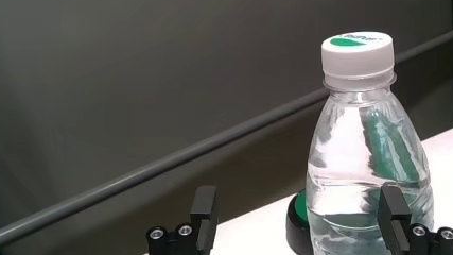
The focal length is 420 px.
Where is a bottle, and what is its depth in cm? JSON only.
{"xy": [366, 147], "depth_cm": 19.1}
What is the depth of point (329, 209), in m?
0.204
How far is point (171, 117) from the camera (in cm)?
83.7
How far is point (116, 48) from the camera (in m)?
0.745
